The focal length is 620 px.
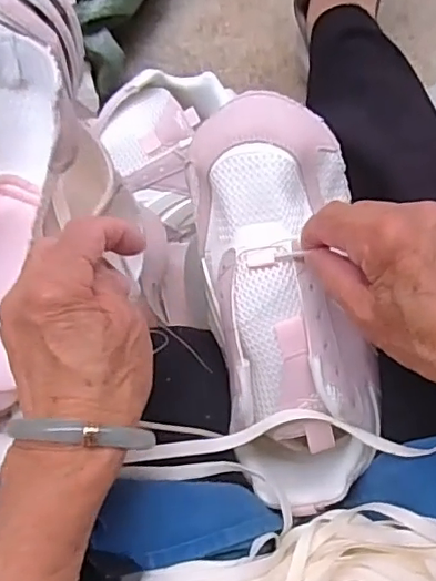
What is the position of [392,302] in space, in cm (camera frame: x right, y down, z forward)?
(7.8, 0.6, 26.9)

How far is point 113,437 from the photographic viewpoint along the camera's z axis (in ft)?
0.91

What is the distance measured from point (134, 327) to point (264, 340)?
0.08 meters

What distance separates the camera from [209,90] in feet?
2.04

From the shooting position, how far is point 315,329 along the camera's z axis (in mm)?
339

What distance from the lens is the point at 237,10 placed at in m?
0.72

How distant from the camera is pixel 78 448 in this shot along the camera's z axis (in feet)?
0.89

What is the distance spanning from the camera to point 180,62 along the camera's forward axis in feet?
2.39

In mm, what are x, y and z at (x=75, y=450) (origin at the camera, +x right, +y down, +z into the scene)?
(-60, 70, 271)

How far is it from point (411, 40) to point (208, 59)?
9.03 inches

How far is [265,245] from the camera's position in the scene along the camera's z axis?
0.34m

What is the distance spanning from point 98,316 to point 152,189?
11.81 inches

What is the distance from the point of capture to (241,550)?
340 mm

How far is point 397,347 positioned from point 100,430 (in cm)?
13.8

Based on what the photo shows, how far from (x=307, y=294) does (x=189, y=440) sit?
0.11m

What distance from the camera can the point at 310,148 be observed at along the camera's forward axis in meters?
0.35

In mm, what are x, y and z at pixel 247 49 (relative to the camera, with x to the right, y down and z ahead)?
(37, -268, 718)

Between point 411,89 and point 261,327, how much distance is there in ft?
1.01
